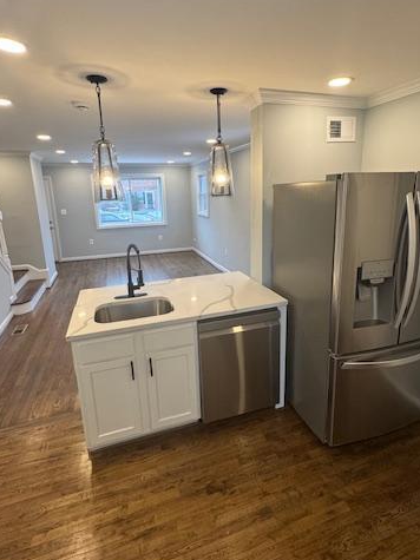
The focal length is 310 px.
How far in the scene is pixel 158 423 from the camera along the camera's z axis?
2.24 metres

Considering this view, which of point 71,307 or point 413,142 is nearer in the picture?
point 413,142

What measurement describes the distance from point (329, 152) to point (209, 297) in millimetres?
1577

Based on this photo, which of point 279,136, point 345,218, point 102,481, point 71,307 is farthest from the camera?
point 71,307

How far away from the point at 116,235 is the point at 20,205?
2.81m

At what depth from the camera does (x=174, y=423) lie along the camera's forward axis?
2.28 meters

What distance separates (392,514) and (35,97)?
3496 millimetres

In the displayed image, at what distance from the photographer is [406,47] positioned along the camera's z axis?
4.93 feet

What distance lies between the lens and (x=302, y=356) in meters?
2.25

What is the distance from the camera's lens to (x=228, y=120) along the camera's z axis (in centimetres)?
315

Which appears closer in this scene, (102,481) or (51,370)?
(102,481)

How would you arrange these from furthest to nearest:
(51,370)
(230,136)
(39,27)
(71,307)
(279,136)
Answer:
(71,307), (230,136), (51,370), (279,136), (39,27)

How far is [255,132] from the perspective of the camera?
2.43m

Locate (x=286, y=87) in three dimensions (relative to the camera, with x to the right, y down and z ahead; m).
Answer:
(0.56, -1.41, 2.14)

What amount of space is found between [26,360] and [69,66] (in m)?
2.90

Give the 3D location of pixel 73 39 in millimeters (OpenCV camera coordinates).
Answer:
(-637, -1137, 1393)

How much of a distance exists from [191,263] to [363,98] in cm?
530

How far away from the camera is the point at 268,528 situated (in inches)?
65.7

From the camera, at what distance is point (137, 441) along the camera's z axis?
7.42ft

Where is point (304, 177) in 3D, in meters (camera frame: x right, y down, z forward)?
(0.80, -0.87, 2.50)

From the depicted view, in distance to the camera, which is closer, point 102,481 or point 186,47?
point 186,47

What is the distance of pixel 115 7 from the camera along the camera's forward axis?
1.14m

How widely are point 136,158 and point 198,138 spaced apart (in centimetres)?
280
